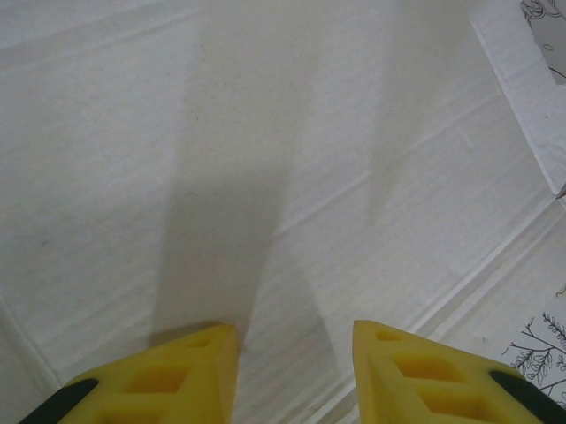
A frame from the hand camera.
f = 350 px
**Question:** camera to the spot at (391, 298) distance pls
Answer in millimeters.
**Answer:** 116 millimeters

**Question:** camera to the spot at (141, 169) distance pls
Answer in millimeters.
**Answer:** 95 millimeters

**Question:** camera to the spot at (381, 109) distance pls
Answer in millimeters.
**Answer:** 127 millimeters

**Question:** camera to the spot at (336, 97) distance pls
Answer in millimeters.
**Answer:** 120 millimeters

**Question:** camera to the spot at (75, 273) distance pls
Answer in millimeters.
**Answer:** 86 millimeters

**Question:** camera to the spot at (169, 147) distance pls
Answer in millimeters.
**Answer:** 98 millimeters

